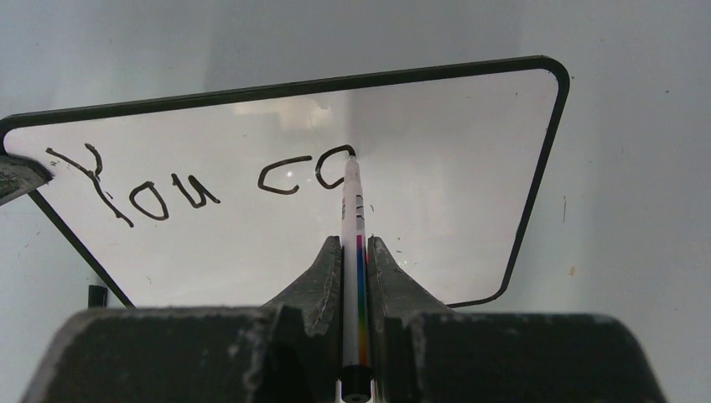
1. If we only count the gripper's forward direction, how far is the white marker at x=352, y=206 from the fingertips, in cm? Use a full sentence.
In the pointing direction, the distance still to close between the jaws and the white marker at x=352, y=206 is 1.8 cm.
2. Sideways distance, fingertips to the white marker at x=352, y=206, in cm? Use a full sentence.
For the fingers to line up with the white marker at x=352, y=206, the hand should shift 0.2 cm to the left.
